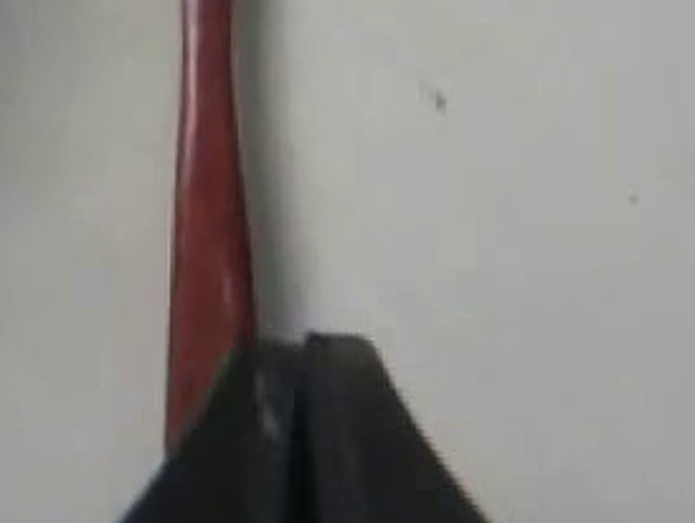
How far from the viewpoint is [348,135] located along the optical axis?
0.19 meters

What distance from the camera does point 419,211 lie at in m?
0.20

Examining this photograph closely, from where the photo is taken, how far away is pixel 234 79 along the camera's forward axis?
0.19 m

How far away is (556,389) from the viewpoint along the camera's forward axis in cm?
19.9

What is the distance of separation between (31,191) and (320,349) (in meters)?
0.08

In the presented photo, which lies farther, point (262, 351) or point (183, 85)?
point (183, 85)

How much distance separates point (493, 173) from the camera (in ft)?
0.65

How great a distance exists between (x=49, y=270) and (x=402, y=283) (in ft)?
0.17

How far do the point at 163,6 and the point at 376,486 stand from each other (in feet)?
0.38

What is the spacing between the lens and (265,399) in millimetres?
103

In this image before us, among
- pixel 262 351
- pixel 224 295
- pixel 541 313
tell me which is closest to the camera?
pixel 262 351

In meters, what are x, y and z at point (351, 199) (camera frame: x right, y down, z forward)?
(0.001, -0.010, 0.193)

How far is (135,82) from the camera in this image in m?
0.19

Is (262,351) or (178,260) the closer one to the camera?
(262,351)

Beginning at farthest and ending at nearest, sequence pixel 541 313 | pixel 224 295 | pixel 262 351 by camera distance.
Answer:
1. pixel 541 313
2. pixel 224 295
3. pixel 262 351

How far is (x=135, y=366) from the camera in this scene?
18.5cm

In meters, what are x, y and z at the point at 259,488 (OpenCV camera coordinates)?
(-0.006, 0.016, 0.090)

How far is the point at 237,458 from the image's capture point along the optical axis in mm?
94

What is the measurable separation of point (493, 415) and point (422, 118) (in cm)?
4.7

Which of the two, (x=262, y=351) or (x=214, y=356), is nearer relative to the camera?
(x=262, y=351)

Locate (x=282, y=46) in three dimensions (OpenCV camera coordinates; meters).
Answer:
(-0.010, -0.033, 0.191)

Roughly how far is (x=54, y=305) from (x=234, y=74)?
0.04 m
